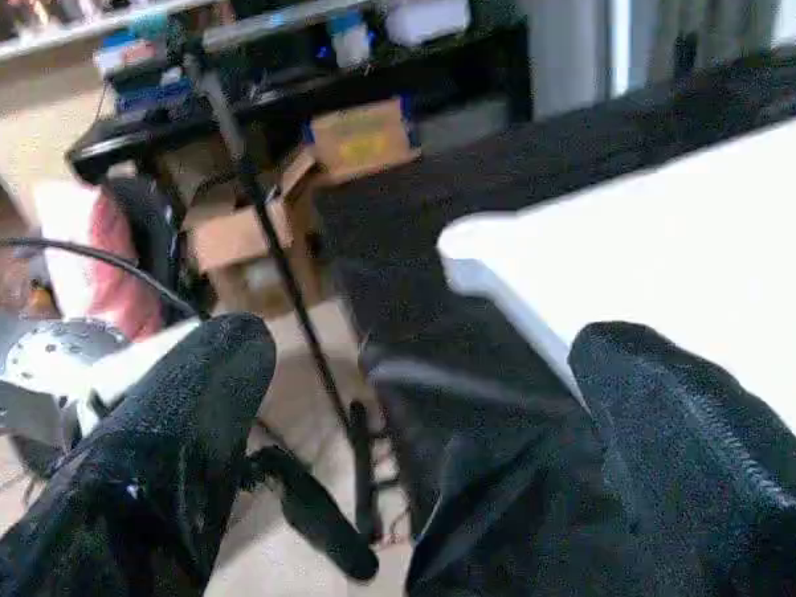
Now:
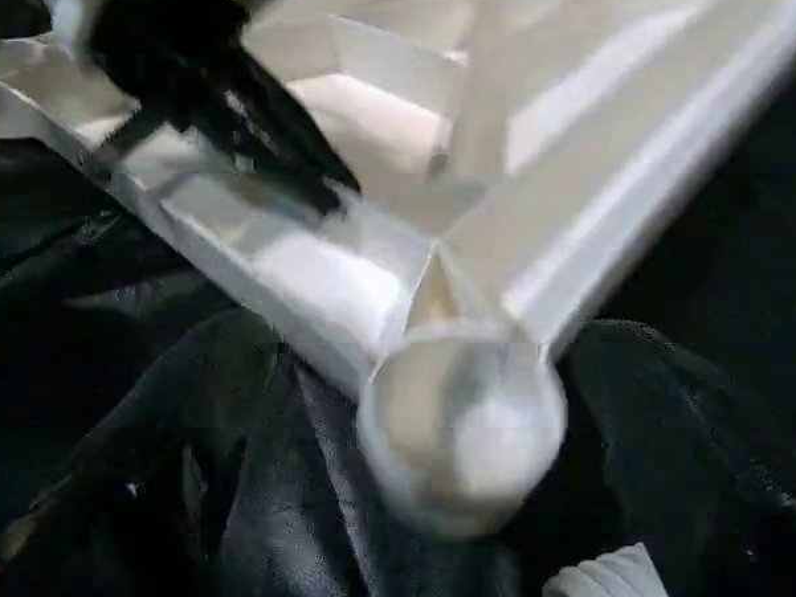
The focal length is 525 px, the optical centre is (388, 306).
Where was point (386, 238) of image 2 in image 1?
out of view
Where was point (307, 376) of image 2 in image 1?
out of view
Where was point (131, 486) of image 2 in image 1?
on the gripper
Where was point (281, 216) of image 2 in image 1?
out of view
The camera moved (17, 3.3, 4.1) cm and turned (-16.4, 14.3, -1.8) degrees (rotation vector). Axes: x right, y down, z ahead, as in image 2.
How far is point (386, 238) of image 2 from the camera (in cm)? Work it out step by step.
In image 1: out of view, so can't triangulate
Depth ≈ 20.2 cm
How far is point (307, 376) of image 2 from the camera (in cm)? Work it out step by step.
In image 1: out of view, so can't triangulate
Depth ≈ 19.7 cm
